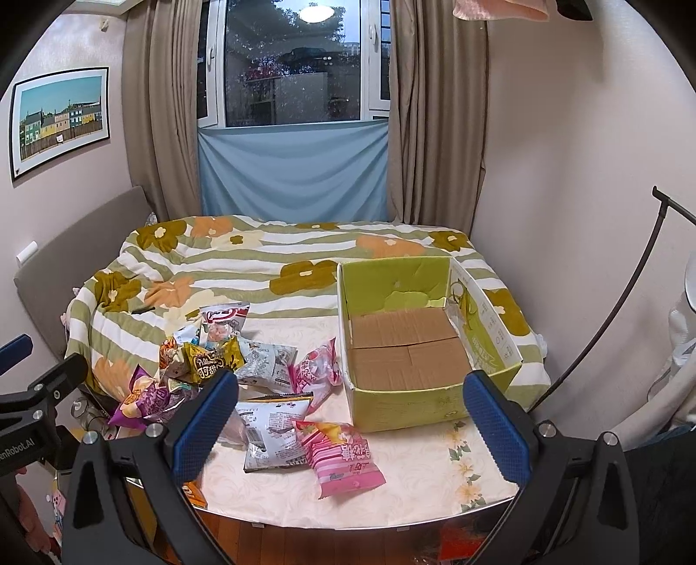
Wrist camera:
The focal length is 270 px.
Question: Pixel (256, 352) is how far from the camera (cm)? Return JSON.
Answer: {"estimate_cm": 42.5}

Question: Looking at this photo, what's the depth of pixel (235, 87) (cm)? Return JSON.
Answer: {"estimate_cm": 116.3}

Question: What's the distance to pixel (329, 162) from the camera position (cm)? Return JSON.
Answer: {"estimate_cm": 150.7}

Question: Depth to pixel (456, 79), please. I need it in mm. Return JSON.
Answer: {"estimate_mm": 1026}

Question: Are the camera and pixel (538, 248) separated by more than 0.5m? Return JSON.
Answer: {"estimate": true}

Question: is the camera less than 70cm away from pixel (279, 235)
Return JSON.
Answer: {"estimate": false}

